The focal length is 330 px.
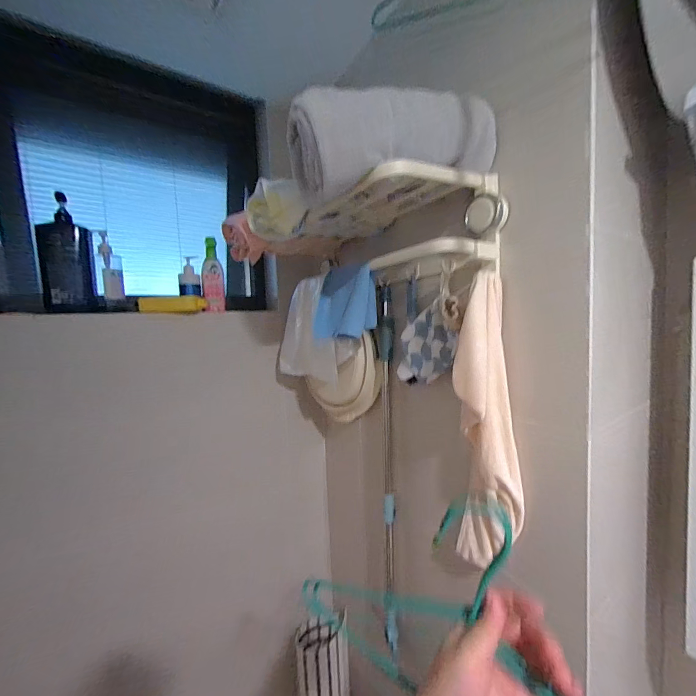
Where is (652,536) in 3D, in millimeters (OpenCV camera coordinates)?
(658, 407, 706)

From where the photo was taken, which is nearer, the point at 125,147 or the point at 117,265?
the point at 117,265

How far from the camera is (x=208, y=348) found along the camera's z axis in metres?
1.002

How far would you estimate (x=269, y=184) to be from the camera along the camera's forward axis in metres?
0.657

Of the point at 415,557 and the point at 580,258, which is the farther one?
the point at 415,557

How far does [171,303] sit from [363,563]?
1011mm

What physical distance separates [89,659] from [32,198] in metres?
1.284

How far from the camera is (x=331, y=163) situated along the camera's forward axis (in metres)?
0.456

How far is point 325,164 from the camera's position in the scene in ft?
1.496

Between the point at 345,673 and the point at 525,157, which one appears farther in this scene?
the point at 345,673

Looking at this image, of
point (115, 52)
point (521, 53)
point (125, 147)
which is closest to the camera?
point (521, 53)

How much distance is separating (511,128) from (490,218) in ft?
0.472

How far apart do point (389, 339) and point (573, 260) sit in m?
0.408

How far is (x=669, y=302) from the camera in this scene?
675 millimetres

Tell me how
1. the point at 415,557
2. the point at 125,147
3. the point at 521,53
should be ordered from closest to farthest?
the point at 521,53
the point at 415,557
the point at 125,147

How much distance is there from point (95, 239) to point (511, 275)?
0.997 m

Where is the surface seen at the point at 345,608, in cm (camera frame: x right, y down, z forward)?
(-0.7, 91.9, 115.6)

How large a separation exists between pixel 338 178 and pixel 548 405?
20.32 inches

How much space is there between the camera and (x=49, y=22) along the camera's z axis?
2.612 ft

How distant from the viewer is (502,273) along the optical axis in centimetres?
57.7

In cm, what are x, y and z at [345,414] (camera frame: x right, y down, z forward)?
(-0.9, 19.6, 95.9)

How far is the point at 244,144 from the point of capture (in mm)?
1206

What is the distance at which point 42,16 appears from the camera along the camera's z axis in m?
0.783
